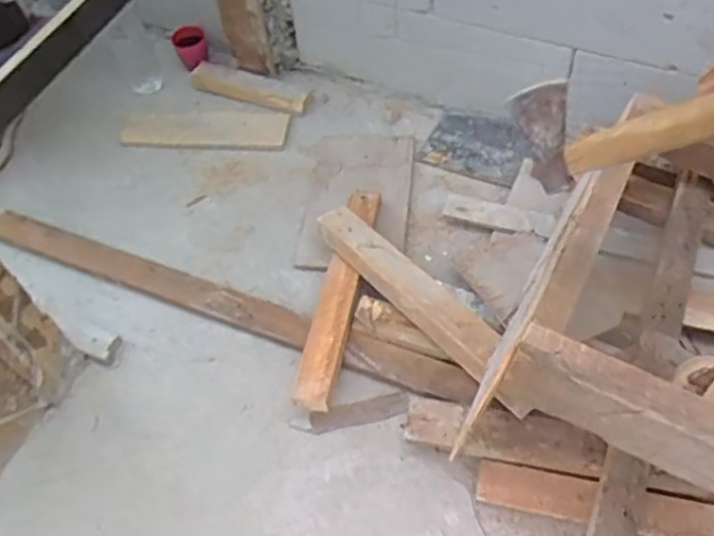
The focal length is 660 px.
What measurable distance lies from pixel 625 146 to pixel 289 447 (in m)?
0.723

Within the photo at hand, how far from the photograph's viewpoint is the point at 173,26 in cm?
167.9

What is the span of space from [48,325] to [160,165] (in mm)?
554

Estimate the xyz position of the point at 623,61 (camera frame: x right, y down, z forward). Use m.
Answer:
(0.467, -0.363, 1.162)

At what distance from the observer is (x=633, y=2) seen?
41.03 inches

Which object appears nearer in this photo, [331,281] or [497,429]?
[497,429]

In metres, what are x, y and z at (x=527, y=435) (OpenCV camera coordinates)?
(0.246, 0.240, 0.953)

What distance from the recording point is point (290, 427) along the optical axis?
1085 millimetres

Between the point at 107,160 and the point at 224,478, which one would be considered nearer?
the point at 224,478

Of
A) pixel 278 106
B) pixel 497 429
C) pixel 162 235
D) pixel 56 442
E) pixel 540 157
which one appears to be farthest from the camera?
pixel 278 106

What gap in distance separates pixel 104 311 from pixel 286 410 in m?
0.418

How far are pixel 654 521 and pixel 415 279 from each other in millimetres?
486

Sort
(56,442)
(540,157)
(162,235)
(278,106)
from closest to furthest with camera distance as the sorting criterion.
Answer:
(540,157) → (56,442) → (162,235) → (278,106)

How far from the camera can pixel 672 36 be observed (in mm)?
1075

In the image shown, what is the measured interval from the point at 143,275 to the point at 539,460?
0.798 metres

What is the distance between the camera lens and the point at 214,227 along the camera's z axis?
1.384m

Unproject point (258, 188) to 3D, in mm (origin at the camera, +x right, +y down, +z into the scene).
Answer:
(-213, -172, 1441)

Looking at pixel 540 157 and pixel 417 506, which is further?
pixel 417 506

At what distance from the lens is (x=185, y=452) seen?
109.2 centimetres

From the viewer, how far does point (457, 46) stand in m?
1.332

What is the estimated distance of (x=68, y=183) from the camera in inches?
59.01

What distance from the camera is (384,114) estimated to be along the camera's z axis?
1.467m

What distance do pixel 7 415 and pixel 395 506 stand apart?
631 mm
